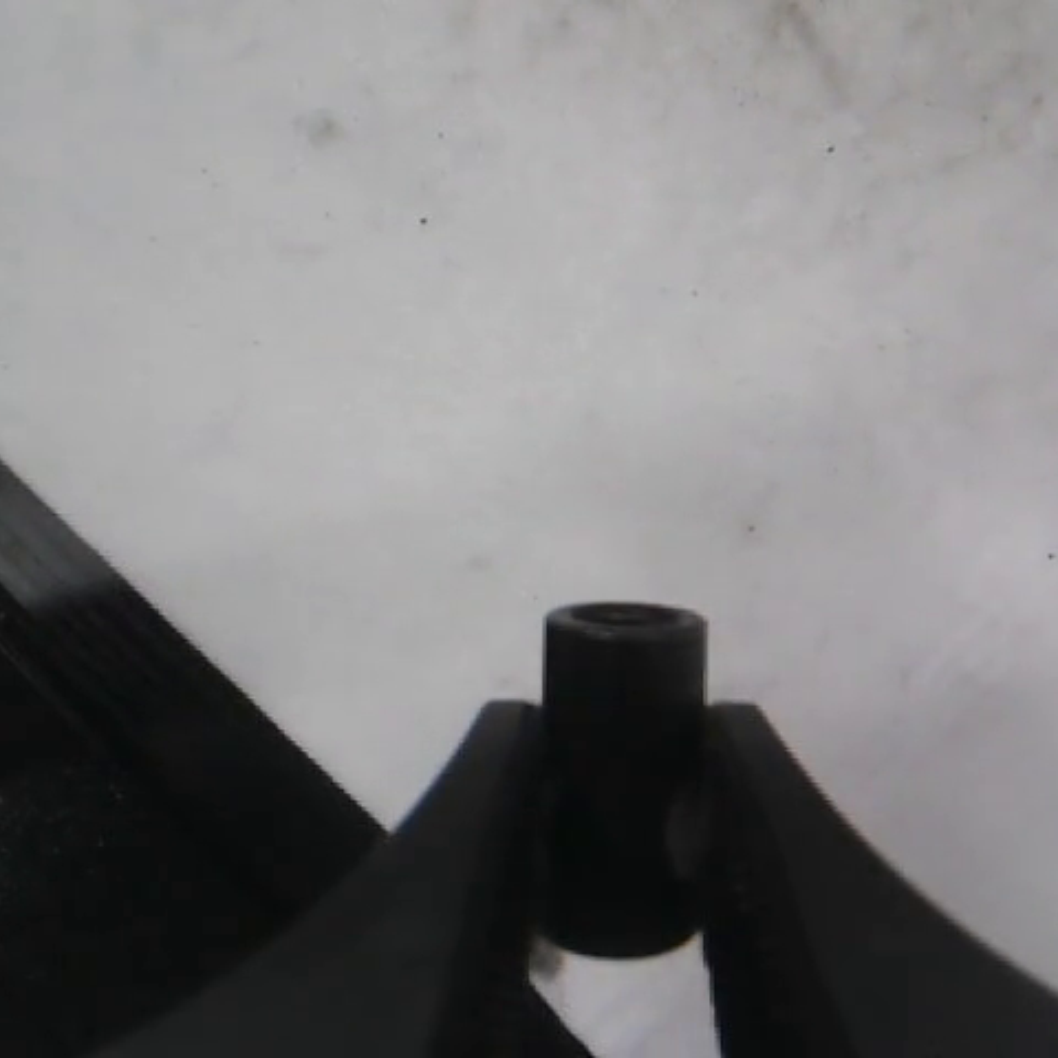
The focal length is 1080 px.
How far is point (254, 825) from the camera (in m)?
0.29
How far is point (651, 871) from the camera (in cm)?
10.9
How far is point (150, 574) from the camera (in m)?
0.29
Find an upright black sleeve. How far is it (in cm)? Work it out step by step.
Pixel: (627, 655)
Endpoints: (618, 958), (626, 603)
Apparent span = √((626 - 618)² + (958 - 603)²) = 355 px
Real span ≈ 3.6 cm
Distance = focal length × real span / apparent span = 1080 × 3.6 / 355 = 11.0 cm
